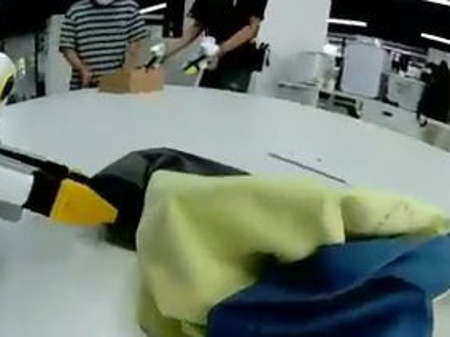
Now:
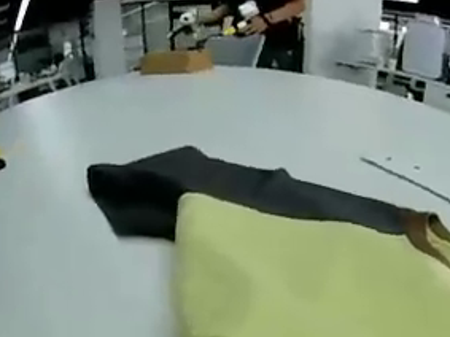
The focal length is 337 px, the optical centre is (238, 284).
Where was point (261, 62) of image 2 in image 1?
[207, 82]
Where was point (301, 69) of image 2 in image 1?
[246, 89]
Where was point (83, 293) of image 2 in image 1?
[40, 237]
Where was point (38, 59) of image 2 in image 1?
out of view
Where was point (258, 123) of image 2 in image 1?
[190, 130]
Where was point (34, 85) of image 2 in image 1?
out of view
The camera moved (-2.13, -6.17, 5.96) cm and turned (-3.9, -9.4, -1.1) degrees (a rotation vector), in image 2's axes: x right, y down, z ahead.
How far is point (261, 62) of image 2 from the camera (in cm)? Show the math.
In image 1: (207, 82)
Lens distortion: too large to triangulate
Depth by eye ≈ 129.2 cm
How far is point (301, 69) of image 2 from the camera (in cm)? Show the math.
In image 1: (246, 89)
Lens distortion: too large to triangulate
Depth by eye ≈ 226.2 cm
